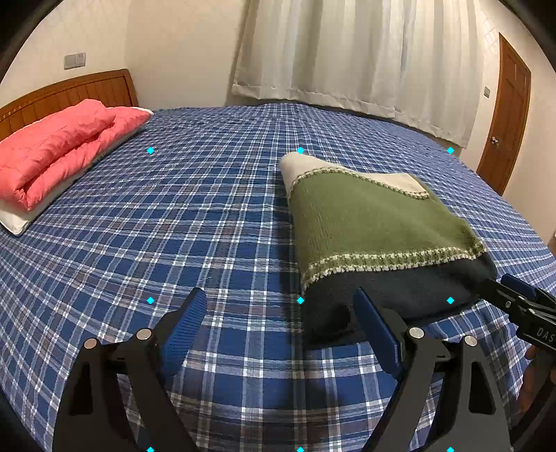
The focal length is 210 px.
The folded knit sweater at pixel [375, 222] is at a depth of 176 millimeters.
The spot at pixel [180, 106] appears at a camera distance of 1099 millimeters.
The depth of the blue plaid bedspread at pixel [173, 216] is 261 millimeters.
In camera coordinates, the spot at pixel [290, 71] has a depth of 942 millimeters.
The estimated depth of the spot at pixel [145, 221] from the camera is 248 millimeters.
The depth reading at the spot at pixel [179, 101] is 1077 millimeters.
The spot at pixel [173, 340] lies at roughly 71 millimeters from the camera.
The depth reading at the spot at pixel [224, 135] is 554 millimeters.
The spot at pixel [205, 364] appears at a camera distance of 127 millimeters.
